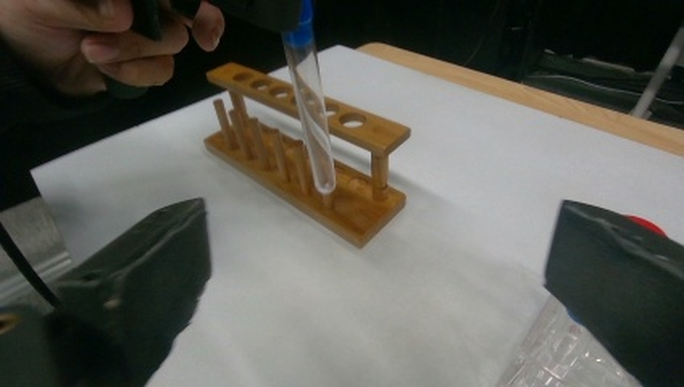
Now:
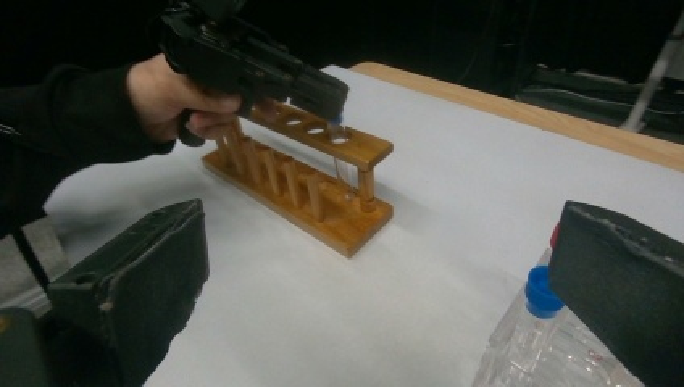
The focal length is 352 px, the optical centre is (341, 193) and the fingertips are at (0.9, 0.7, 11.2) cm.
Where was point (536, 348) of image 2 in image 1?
[572, 353]
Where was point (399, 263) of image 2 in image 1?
[412, 255]
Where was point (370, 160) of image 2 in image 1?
[386, 146]
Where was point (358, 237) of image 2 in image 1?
[370, 227]
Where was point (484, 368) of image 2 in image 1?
[511, 371]
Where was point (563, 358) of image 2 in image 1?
[594, 363]
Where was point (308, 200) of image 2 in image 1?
[317, 187]
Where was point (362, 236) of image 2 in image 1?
[373, 225]
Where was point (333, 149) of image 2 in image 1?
[345, 132]
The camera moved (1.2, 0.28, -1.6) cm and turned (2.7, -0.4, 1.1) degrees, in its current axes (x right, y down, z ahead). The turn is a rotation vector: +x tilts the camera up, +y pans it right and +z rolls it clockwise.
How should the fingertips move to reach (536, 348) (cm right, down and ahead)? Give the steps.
Match in image 1: (572, 353)
Lens distortion: small
Without the rotation = (572, 353) rotated by (-2.7, 0.4, -1.1) degrees = (584, 370)
Parallax in x = 584 - 536 = 48 px
Pixels from centre = 584 - 341 = 243 px
Depth = (focal length * move right - pixels from centre * move ahead) / parallax = (352 * 1.2 - 243 * (-1.6)) / 48 = (422.4 - (-388.8)) / 48 = 811.2 / 48 = 16.9 cm
Right of the camera = (x - centre x) * depth / focal length = (536 - 341) * 16.9 / 352 = 9.4 cm
Down from the camera = (y - centre y) * depth / focal length = (348 - 193) * 16.9 / 352 = 7.4 cm
Offset = (right, down, depth) - fingertips = (9.4, 7.4, 16.9) - (0.9, 0.7, 11.2) = (8.5, 6.7, 5.7) cm
Would closing now pinch that exact spot? no
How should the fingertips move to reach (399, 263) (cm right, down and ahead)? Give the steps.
Match in image 1: (412, 255)
Lens distortion: small
Without the rotation = (412, 255) rotated by (-2.7, 0.4, -1.1) degrees = (417, 271)
Parallax in x = 417 - 399 = 18 px
Pixels from centre = 417 - 341 = 76 px
Depth = (focal length * move right - pixels from centre * move ahead) / parallax = (352 * 1.2 - 76 * (-1.6)) / 18 = (422.4 - (-121.6)) / 18 = 544 / 18 = 30.2 cm
Right of the camera = (x - centre x) * depth / focal length = (399 - 341) * 30.2 / 352 = 5.0 cm
Down from the camera = (y - centre y) * depth / focal length = (263 - 193) * 30.2 / 352 = 6.0 cm
Offset = (right, down, depth) - fingertips = (5.0, 6.0, 30.2) - (0.9, 0.7, 11.2) = (4.1, 5.3, 19.0) cm
Would closing now pinch that exact spot? no
